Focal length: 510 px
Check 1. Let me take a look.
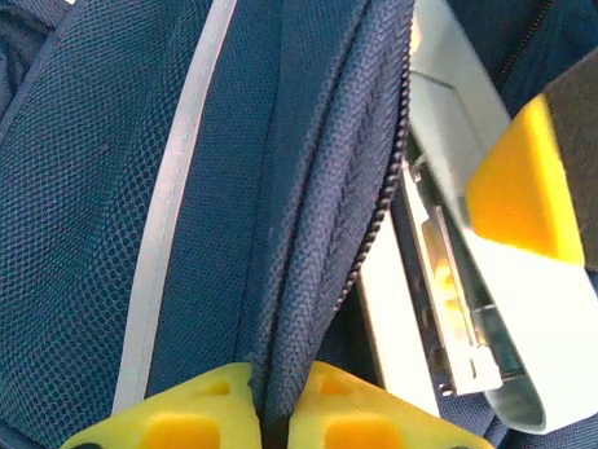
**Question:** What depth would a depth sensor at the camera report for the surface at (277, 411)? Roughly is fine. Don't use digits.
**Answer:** seven centimetres

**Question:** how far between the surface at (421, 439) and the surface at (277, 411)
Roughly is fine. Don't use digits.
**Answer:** two centimetres

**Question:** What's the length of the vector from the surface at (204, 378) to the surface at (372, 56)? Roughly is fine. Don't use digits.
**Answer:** six centimetres

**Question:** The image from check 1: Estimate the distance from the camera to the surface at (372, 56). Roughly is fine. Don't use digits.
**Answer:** eight centimetres

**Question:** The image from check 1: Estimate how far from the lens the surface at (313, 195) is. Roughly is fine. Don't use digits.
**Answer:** eight centimetres

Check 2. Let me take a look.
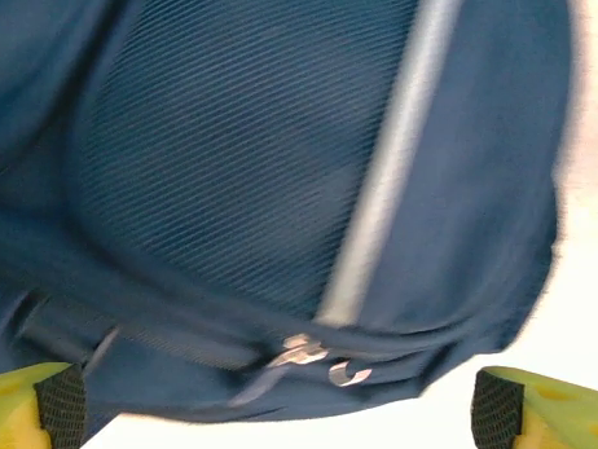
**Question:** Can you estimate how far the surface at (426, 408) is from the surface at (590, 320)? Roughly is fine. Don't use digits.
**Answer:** sixteen centimetres

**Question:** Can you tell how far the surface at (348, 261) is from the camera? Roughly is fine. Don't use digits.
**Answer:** seventeen centimetres

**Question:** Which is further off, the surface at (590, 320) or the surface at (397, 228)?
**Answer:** the surface at (590, 320)

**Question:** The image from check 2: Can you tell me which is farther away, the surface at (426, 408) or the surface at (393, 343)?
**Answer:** the surface at (426, 408)

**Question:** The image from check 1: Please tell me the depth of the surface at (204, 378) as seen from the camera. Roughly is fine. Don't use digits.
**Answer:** eight centimetres

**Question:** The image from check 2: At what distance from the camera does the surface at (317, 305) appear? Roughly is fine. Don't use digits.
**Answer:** seventeen centimetres

